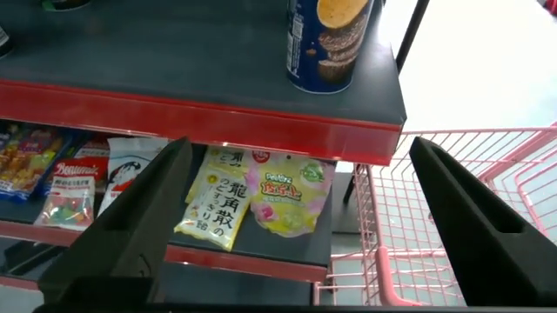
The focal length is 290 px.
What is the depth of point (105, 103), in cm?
26.5
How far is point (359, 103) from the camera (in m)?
0.254
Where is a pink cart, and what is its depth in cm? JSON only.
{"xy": [384, 269], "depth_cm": 37.6}
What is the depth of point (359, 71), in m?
0.284
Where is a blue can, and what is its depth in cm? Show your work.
Position in the image: (330, 43)
Endpoints: (287, 45), (360, 47)
Span in the image = sqrt((360 - 287)^2 + (47 - 45)^2) = 73 px
Physical span: about 6.1 cm
Depth = focal length * physical span / span in the image = 290 * 6.1 / 73 = 24.2 cm
